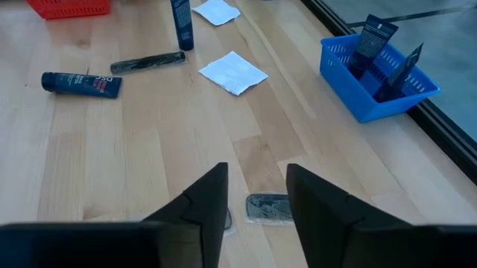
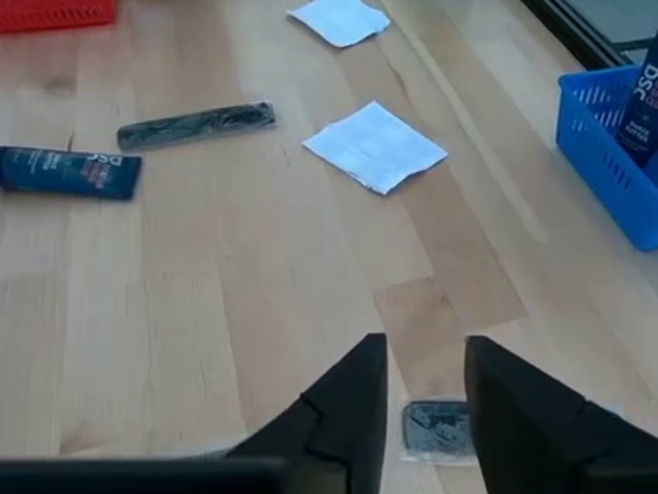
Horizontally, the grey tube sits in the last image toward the right.
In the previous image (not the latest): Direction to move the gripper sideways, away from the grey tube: right.
